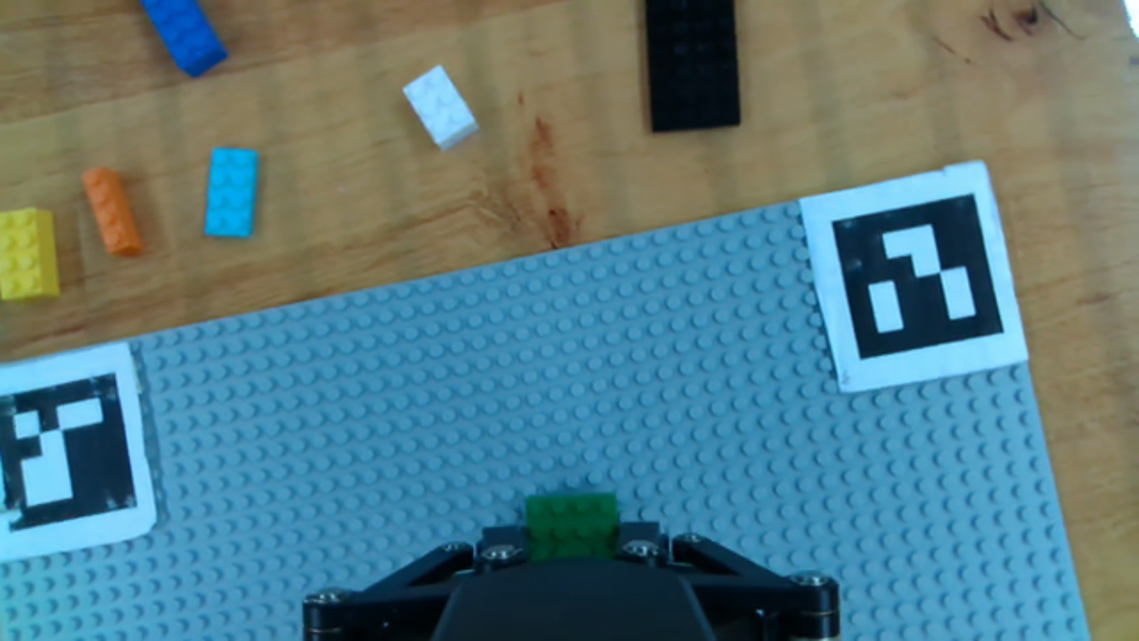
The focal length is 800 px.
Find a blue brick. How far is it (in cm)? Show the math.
Position in the image: (232, 198)
Endpoints: (228, 235), (234, 150)
Apparent span = √((234 − 228)² + (235 − 150)²) = 85 px
True span ≈ 3.1 cm
Distance from the camera = focal length × true span ÷ apparent span = 800 × 3.1 ÷ 85 = 29.2 cm
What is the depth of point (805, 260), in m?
0.281
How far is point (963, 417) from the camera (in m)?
0.276
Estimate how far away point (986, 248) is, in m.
0.276
